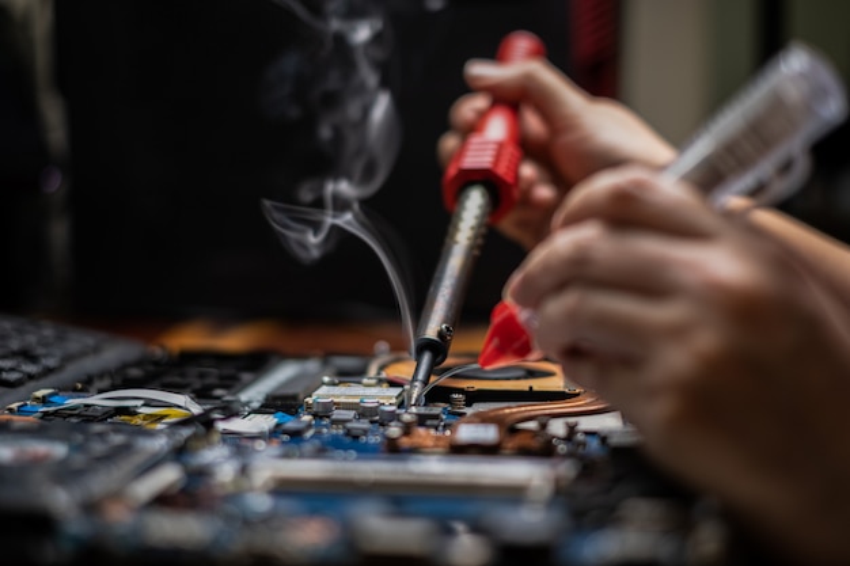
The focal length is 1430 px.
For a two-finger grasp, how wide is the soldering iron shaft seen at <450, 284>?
1.5 centimeters
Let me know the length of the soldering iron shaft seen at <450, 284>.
10.0 centimeters
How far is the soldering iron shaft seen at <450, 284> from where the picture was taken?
61.7 centimeters
